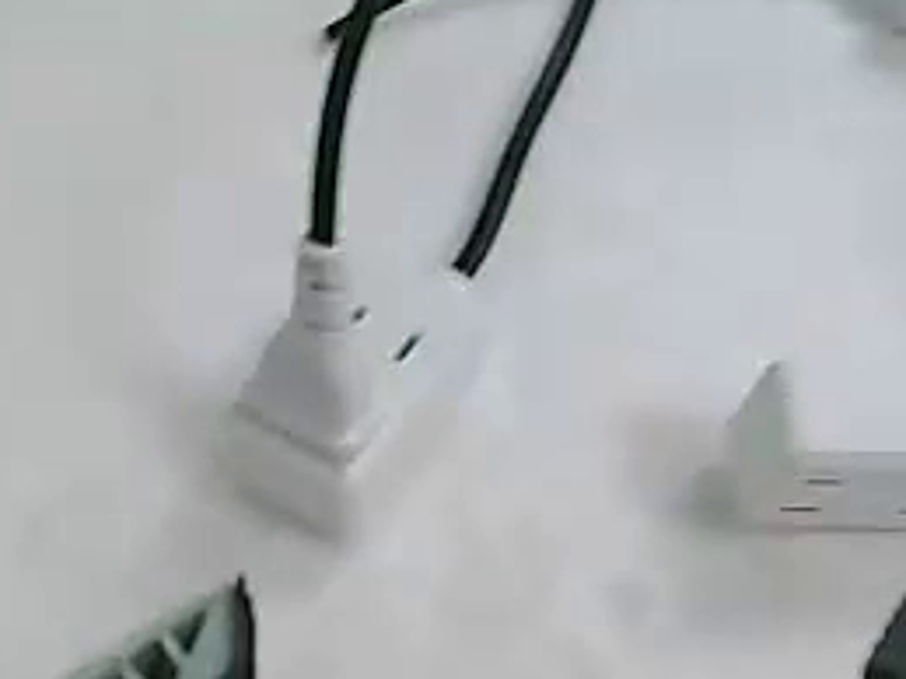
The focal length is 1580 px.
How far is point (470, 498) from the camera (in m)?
0.325
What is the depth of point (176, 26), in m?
0.409
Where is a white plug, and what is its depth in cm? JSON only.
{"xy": [351, 397], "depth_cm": 31.2}
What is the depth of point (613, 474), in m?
0.324
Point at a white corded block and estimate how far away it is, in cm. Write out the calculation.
Location: (841, 449)
Edge pixels: (900, 362), (900, 530)
Apparent size = 530 - 362 = 168 px
Real size ~ 3.3 cm
Depth = focal length * real size / apparent size = 1580 * 3.3 / 168 = 31.0 cm
